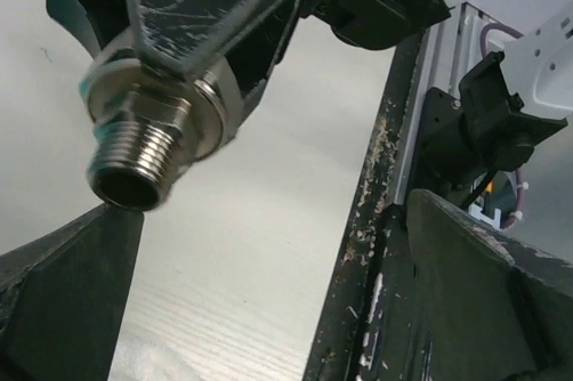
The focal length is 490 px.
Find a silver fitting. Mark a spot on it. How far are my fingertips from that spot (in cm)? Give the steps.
Where the fingertips would meet: pixel (273, 200), depth ≈ 14.9 cm
Silver fitting: pixel (166, 122), depth ≈ 11.4 cm
Ahead = object depth - fingertip depth = 11.4 - 14.9 = -3.5 cm
Right of the fingertips ≈ -2.4 cm
Down from the fingertips ≈ -2.2 cm
Total distance = sqrt(ahead^2 + right^2 + down^2) = sqrt((-3.5)^2 + (-2.4)^2 + (-2.2)^2) = 4.8 cm
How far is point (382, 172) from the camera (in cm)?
52.5
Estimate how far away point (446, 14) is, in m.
0.275
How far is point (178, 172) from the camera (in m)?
0.120
